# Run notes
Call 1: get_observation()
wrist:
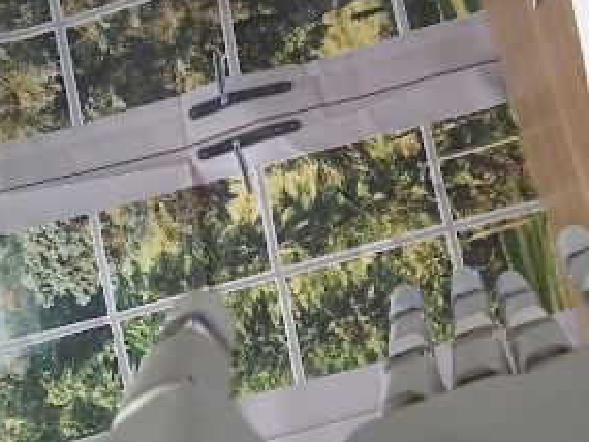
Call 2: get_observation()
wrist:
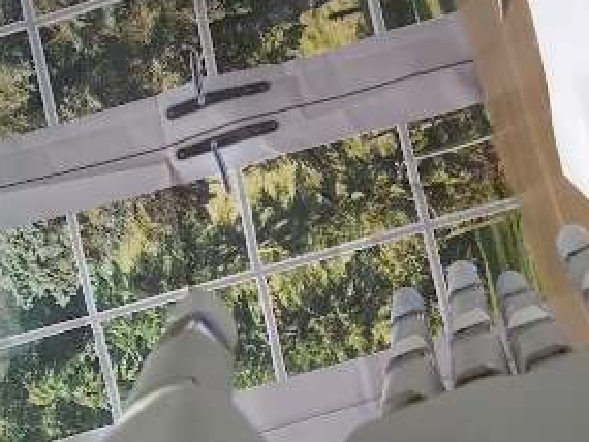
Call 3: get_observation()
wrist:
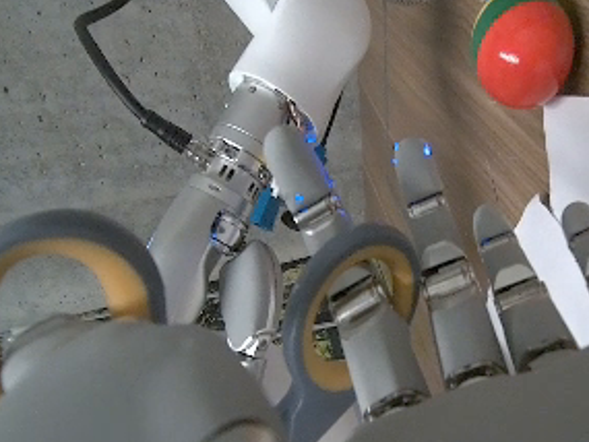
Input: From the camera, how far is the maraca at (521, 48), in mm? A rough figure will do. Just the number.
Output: 225
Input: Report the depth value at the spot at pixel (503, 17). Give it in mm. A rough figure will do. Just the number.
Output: 235
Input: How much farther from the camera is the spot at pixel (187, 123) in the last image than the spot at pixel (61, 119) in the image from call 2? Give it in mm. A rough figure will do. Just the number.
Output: 312
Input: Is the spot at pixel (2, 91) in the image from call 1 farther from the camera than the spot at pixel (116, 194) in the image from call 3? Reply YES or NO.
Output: NO.
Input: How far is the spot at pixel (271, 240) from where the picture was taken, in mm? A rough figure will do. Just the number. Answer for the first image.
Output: 544
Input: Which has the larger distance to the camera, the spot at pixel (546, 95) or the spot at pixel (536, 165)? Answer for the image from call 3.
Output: spot at pixel (536, 165)
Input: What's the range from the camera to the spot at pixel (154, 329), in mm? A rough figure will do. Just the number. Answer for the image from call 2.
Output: 580
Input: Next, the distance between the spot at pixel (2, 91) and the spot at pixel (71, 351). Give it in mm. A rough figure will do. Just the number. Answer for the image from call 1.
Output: 293
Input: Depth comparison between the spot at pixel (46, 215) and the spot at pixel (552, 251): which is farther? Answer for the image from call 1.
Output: spot at pixel (46, 215)
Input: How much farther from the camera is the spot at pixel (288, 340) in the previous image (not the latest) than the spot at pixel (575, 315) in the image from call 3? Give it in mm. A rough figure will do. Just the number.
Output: 284
